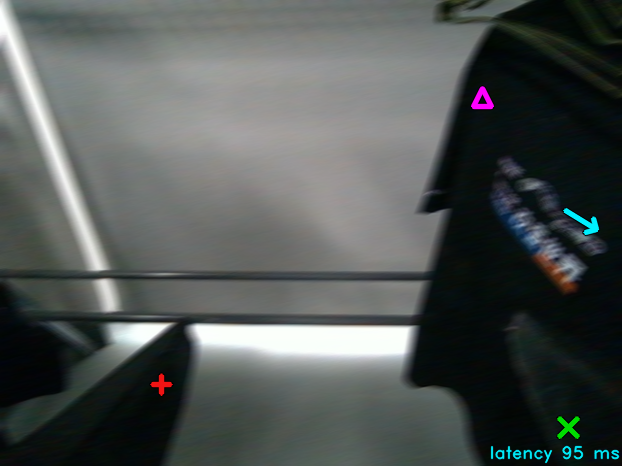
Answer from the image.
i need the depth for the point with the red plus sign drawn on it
Approximately 8.1 centimeters.
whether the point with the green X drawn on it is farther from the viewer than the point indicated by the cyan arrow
No
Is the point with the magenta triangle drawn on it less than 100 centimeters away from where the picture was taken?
Yes
